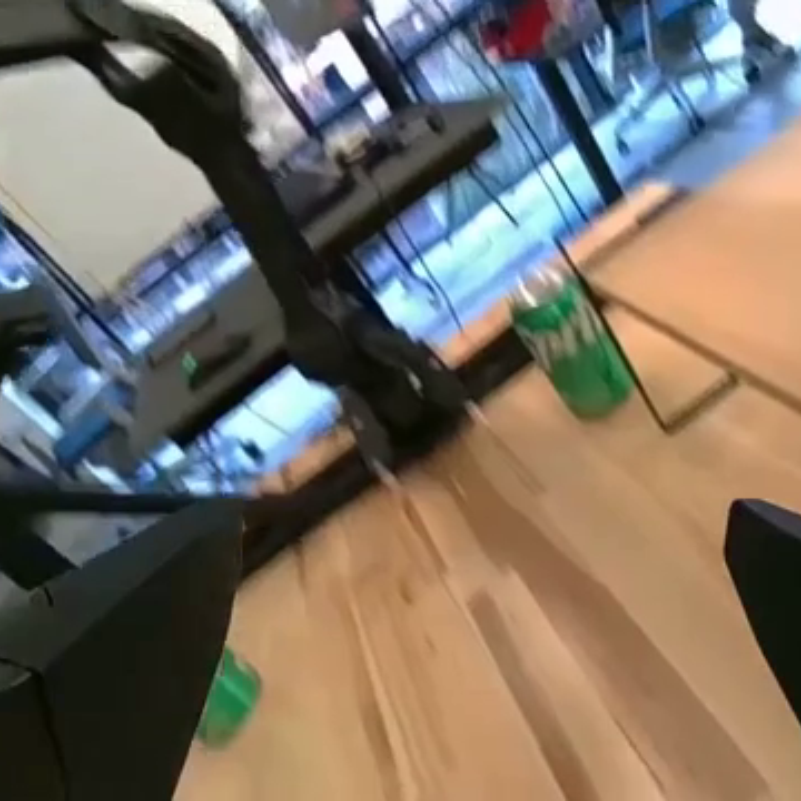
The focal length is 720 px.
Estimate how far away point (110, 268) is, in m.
3.136
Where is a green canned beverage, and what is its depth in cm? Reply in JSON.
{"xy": [234, 690], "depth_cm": 55.9}
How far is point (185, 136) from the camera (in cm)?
60.7
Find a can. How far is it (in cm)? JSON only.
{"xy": [561, 330], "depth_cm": 55.2}
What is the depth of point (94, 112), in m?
2.878
